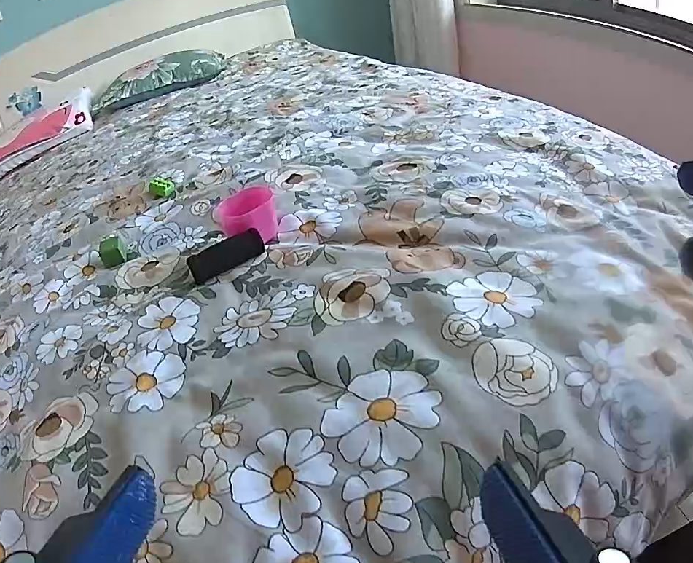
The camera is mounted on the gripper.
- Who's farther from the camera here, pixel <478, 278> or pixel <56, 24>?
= pixel <56, 24>
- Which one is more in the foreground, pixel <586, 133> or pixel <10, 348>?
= pixel <10, 348>
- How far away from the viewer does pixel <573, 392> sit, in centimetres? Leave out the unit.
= 28.4
